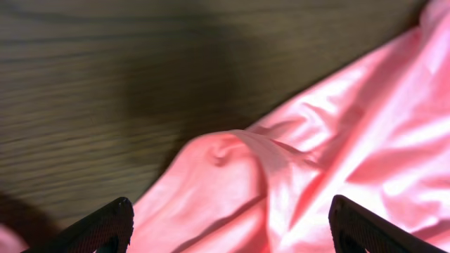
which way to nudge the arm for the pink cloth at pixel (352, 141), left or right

Right.

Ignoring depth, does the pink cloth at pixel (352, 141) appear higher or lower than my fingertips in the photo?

Higher.

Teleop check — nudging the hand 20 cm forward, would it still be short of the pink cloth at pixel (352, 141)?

No.

